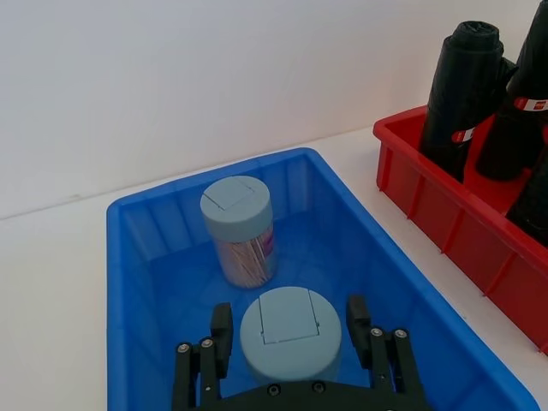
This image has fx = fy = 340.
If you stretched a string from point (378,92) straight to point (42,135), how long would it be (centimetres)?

37.5 centimetres

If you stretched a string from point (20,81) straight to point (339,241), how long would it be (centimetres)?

30.1 centimetres

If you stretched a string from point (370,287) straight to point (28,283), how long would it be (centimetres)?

28.8 centimetres

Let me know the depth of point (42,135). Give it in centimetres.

31.8 centimetres

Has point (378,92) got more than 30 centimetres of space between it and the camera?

Yes

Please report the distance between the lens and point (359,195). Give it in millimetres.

355 millimetres

